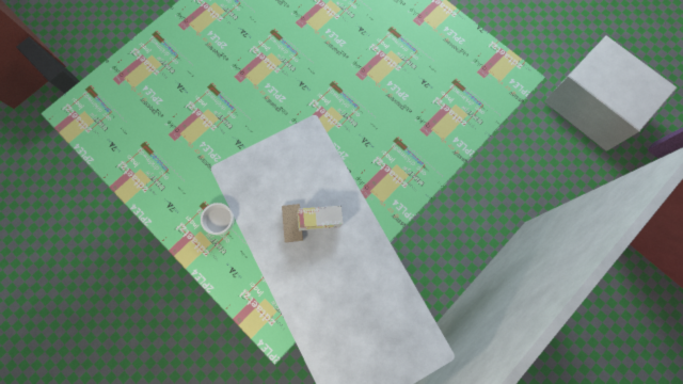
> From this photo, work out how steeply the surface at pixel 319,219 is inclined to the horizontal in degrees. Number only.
11
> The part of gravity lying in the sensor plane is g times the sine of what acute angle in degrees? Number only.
15
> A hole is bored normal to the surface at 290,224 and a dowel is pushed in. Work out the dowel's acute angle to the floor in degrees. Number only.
90
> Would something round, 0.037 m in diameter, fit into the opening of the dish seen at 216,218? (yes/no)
yes
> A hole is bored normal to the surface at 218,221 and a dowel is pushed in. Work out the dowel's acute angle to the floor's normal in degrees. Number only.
0
